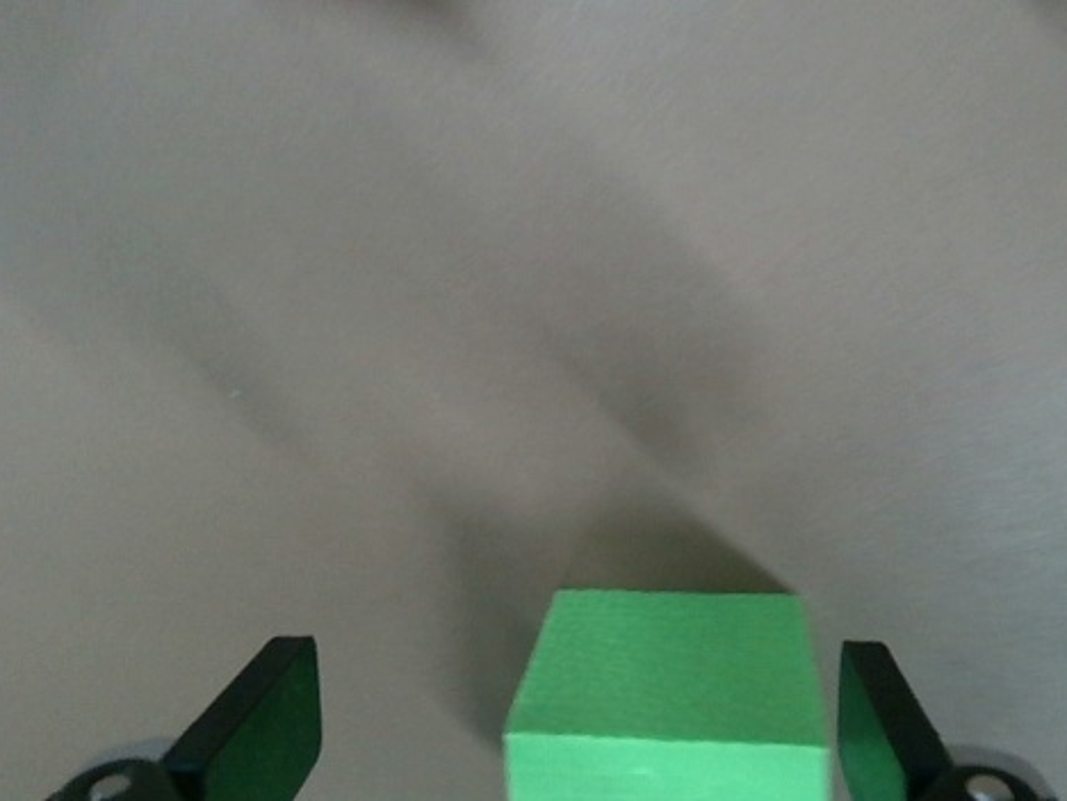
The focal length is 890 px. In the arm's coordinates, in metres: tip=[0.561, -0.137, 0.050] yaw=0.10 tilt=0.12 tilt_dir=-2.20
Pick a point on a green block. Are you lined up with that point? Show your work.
Green block: pixel (664, 729)
Where the gripper would land: (610, 566)
Error right in the image ≈ 0.016 m
Error up in the image ≈ -0.009 m
Image right, in the arm's axes = (cos(yaw), sin(yaw)) = (cos(0.10), sin(0.10)) = (0.995, 0.100)
Image up, in the arm's axes = (-sin(yaw), cos(yaw)) = (-0.100, 0.995)
Move = error right · image right + error up · image up = 0.016 · (0.995, 0.100) + (-0.009) · (-0.100, 0.995) = (0.017, -0.007) m
Goal = tip + move = (0.561, -0.137) + (0.017, -0.007) = (0.578, -0.144) m
Distance to move = √(0.017² + (-0.007)²) = 0.018 m
Lined up (within 0.02 m)? 0.018 < 0.02, so yes
